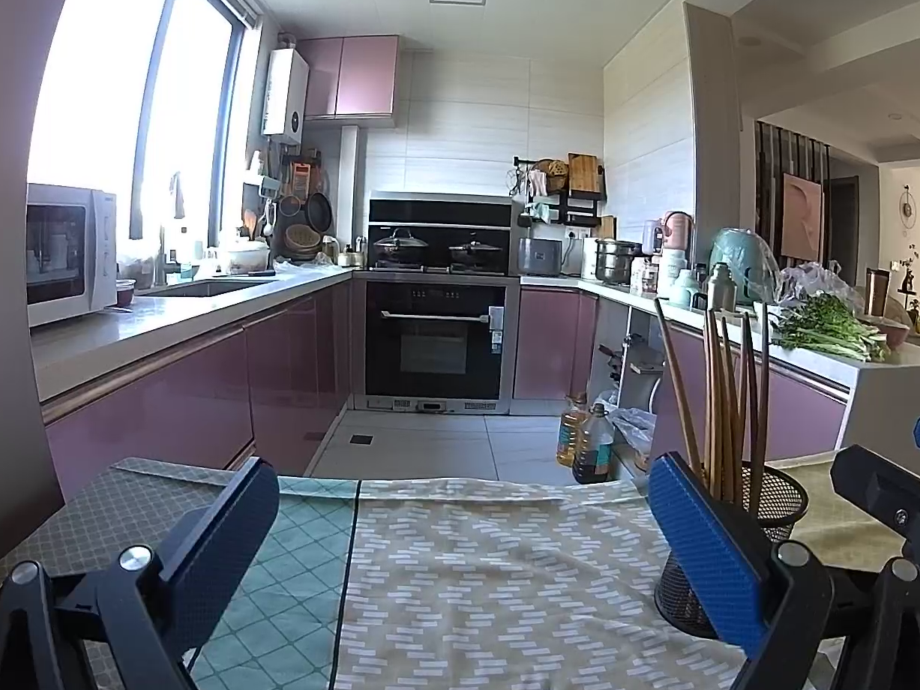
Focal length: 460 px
Rotating the image by a half turn, which half holds the black holder at (781, 498), left or right?
Answer: left
Which way should the black holder at (781, 498) slide to get closer to the centre of the photo, left or right?
Answer: left
